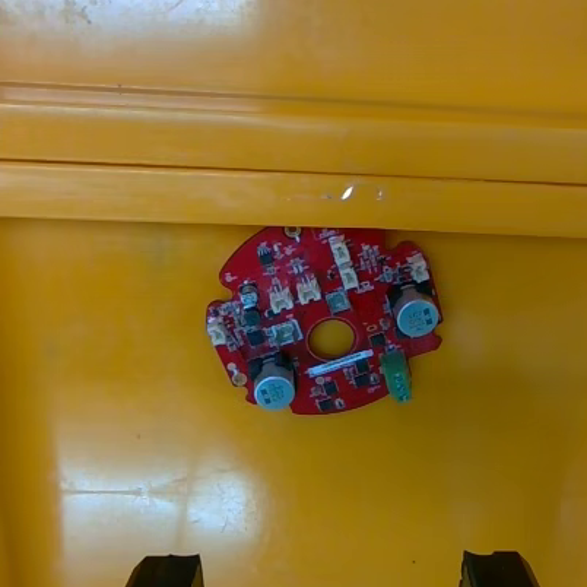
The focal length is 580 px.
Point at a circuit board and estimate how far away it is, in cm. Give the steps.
Pixel: (278, 291)
Opposite edges: (207, 318), (435, 324)
Size in pixels = √((435 − 207)² + (324 − 318)²) = 228 px
Real size ≈ 8.8 cm
Distance = focal length × real size ÷ size in pixels = 580 × 8.8 ÷ 228 = 22.4 cm
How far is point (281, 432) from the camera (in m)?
0.255
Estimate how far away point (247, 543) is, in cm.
27.4
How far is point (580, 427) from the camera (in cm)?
26.5
